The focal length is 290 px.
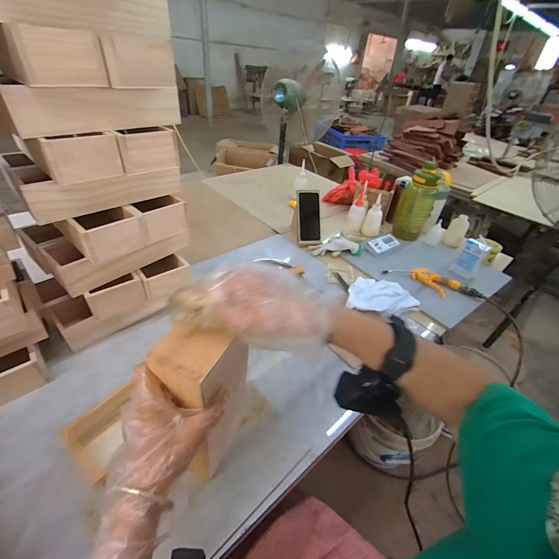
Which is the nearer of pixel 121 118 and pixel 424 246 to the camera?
pixel 121 118

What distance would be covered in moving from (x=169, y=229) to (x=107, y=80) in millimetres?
259

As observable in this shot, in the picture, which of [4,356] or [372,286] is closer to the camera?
[4,356]

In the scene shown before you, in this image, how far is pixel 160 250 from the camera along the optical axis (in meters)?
0.624

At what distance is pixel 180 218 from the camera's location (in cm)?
60.5

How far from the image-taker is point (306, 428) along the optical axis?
1.683ft

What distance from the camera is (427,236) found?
43.00 inches

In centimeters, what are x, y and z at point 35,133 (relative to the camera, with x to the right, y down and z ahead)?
(-35.7, -21.4, 42.0)

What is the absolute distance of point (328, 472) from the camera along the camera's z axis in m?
1.074

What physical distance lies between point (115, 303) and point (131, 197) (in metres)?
0.217

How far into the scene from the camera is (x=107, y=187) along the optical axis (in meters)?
0.513

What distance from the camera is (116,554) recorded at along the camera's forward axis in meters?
0.224

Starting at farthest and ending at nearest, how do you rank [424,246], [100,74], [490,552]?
[424,246]
[100,74]
[490,552]

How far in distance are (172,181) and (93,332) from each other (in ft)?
1.164

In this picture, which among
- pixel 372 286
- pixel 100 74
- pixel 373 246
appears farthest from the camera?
pixel 373 246

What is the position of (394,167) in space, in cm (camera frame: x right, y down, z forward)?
(85.3, -83.2, 213.4)

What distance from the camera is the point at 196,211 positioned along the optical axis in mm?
1130

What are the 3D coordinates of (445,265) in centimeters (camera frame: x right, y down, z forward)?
(57.8, -4.9, 99.9)

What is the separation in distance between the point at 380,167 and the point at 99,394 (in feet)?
7.456

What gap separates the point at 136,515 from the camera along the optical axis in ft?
0.785

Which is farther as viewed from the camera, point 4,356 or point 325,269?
point 325,269

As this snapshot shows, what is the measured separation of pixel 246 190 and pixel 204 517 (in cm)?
128.0

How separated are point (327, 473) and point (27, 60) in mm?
1330
